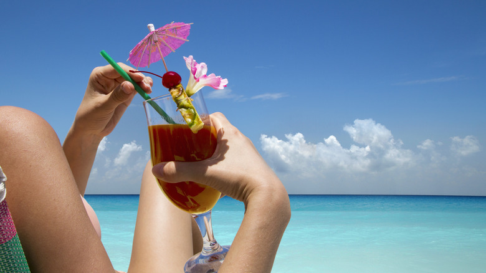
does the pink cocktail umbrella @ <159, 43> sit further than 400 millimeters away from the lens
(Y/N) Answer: Y
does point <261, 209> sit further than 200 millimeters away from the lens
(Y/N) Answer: Y
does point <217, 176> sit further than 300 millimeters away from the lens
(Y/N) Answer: Y
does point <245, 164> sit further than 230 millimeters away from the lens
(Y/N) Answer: Y
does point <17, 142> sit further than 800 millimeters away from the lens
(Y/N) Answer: N
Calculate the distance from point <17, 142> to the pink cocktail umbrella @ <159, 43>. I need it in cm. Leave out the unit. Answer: 16.7
